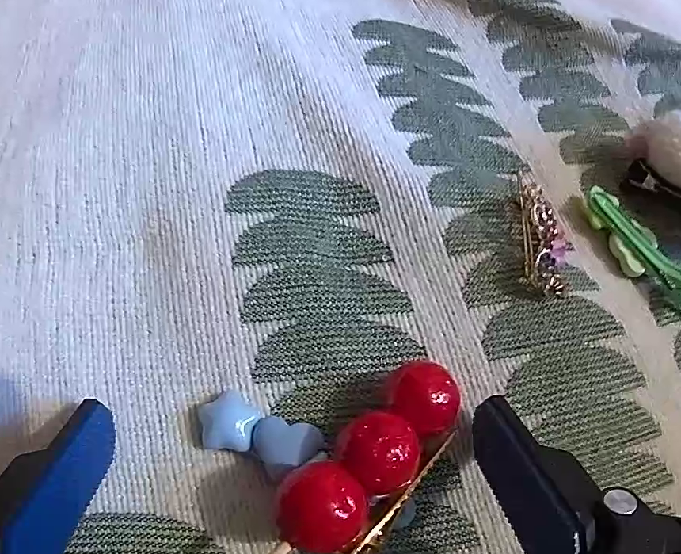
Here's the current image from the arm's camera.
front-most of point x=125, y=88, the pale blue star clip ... the pale blue star clip
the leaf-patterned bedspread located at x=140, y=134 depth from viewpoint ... 14.6 cm
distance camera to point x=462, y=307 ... 13.4 cm
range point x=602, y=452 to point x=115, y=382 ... 13.3 cm
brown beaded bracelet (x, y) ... brown beaded bracelet not found
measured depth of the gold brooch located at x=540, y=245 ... 13.4 cm
